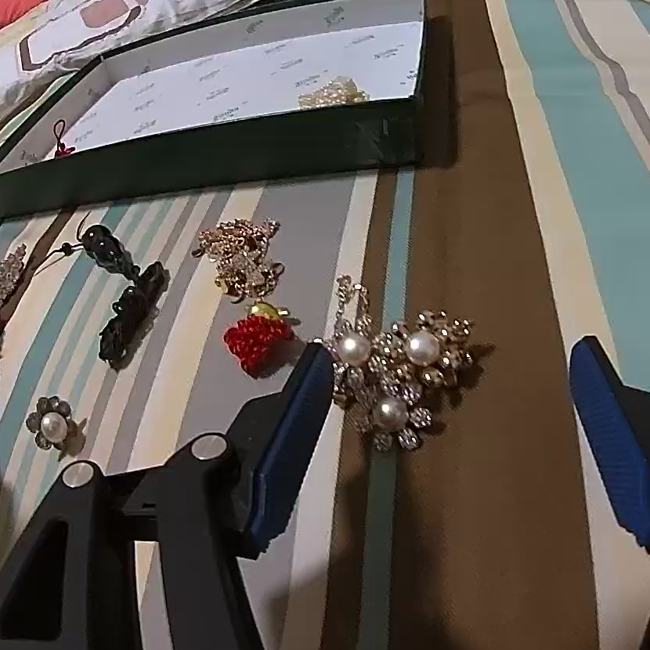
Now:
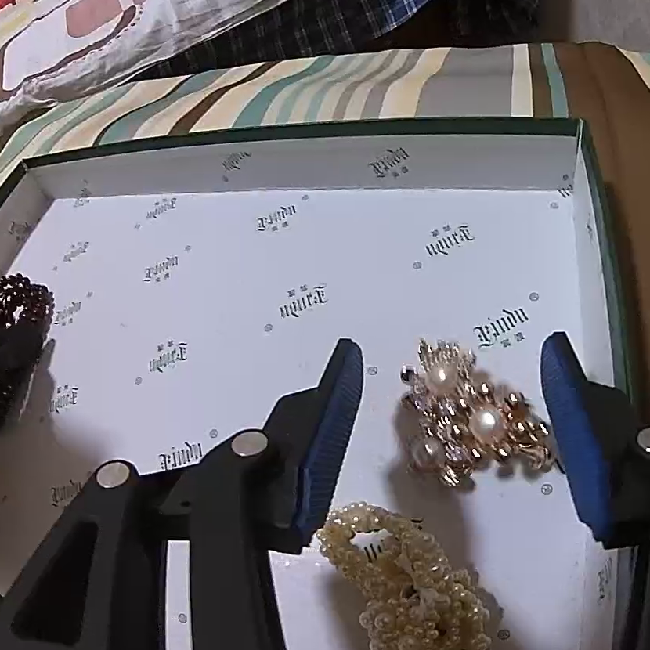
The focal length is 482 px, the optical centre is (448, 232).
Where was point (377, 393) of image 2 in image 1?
[327, 76]
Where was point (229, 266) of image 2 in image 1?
[251, 65]
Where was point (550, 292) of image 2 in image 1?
[409, 44]
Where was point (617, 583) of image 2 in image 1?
[422, 68]
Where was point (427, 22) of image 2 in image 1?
hidden
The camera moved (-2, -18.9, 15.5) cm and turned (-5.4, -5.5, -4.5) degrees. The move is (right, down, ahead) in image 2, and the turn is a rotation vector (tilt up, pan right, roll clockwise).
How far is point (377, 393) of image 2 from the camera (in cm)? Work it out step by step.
Match in image 1: (327, 76)
Lens distortion: too large to triangulate
Depth by eye ~ 14.4 cm
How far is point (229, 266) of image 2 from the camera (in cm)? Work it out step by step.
Match in image 1: (251, 65)
Lens distortion: too large to triangulate
Depth by eye ~ 18.4 cm
